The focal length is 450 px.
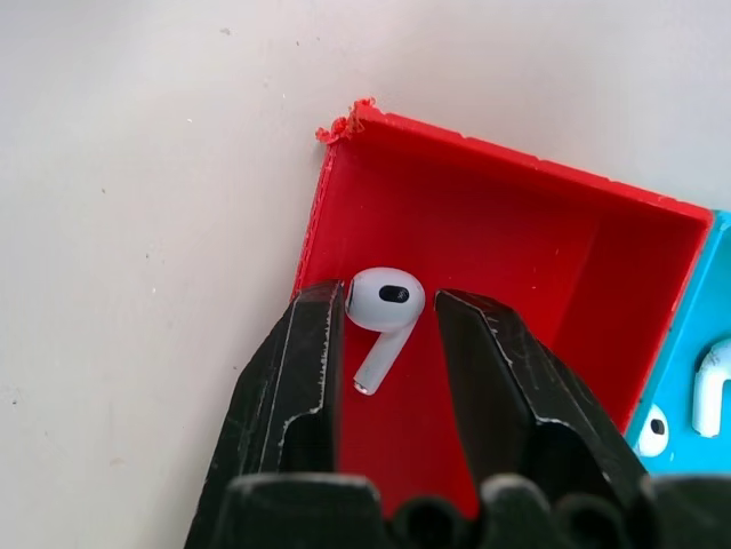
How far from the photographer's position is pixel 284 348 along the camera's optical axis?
0.070m

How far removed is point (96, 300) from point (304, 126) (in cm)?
6.6

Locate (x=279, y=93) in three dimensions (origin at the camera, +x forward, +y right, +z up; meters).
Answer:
(0.105, -0.019, 0.042)

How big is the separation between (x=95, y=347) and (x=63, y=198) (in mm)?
37

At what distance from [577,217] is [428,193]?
39mm

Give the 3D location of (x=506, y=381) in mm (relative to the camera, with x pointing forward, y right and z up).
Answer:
(67, 22, -16)

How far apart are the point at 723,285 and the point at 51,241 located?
0.567ft

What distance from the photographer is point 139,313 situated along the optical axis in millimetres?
112

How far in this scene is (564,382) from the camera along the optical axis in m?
0.067

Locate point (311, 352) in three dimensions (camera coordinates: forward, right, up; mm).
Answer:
(69, -7, -12)

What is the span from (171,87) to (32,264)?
0.178ft

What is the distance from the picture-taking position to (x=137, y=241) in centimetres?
10.9

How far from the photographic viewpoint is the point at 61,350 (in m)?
0.112

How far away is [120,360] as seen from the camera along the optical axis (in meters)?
0.114

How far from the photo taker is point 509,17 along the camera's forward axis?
10.5 centimetres

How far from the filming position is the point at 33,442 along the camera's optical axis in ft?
0.381

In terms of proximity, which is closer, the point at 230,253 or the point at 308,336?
the point at 308,336

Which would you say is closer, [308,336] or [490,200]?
[308,336]

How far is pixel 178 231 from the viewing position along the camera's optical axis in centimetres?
10.9

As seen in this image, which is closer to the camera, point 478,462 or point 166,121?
point 478,462

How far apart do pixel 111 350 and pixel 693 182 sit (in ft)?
0.514
